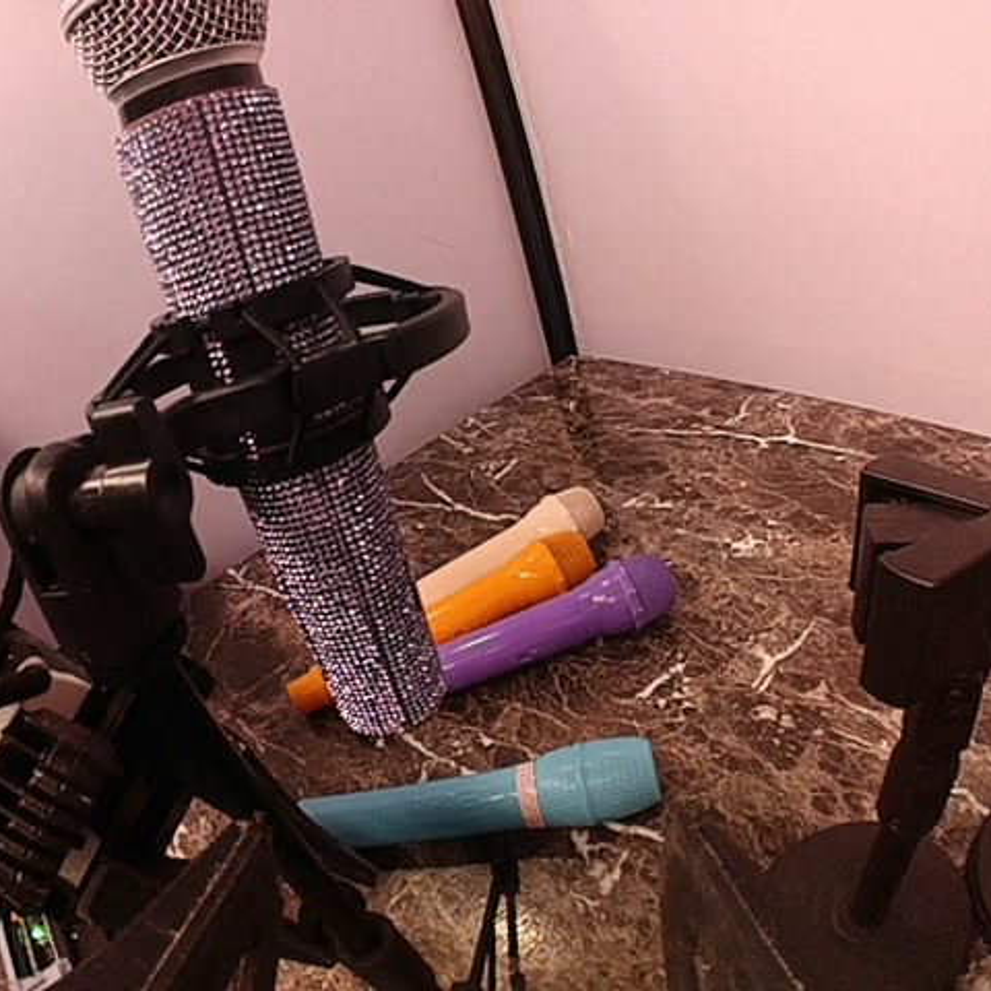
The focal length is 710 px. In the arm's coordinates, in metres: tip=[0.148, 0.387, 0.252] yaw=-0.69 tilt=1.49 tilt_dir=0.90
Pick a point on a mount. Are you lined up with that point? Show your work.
Mount: pixel (292, 360)
Spot straight below the gripper: below the picture
Offset right in the picture ≈ -0.025 m
Offset up in the picture ≈ 0.084 m
Picture right, in the arm's axes = (cos(yaw), sin(yaw)) = (cos(-0.69), sin(-0.69)) = (0.771, -0.637)
Picture up, in the arm's axes = (-sin(yaw), cos(yaw)) = (0.637, 0.771)
Move = offset right × picture right + offset up × picture up = -0.025 × (0.771, -0.637) + 0.084 × (0.637, 0.771) = (0.034, 0.081) m
New position = tip + move = (0.148, 0.387) + (0.034, 0.081) = (0.182, 0.468) m
Distance to move = √(0.034² + 0.081²) = 0.088 m
Lined up (within 0.02 m)? 0.088 ≥ 0.02, so no
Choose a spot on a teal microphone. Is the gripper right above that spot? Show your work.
Teal microphone: pixel (510, 793)
Spot straight below the gripper: below the picture
Offset right in the picture ≈ -0.029 m
Offset up in the picture ≈ 0.163 m
Picture right, in the arm's axes = (cos(yaw), sin(yaw)) = (cos(-0.69), sin(-0.69)) = (0.771, -0.637)
Picture up, in the arm's axes = (-sin(yaw), cos(yaw)) = (0.637, 0.771)
Move = offset right × picture right + offset up × picture up = -0.029 × (0.771, -0.637) + 0.163 × (0.637, 0.771) = (0.081, 0.144) m
New position = tip + move = (0.148, 0.387) + (0.081, 0.144) = (0.229, 0.531) m
Distance to move = √(0.081² + 0.144²) = 0.165 m
Lined up (within 0.02 m)? 0.165 ≥ 0.02, so no
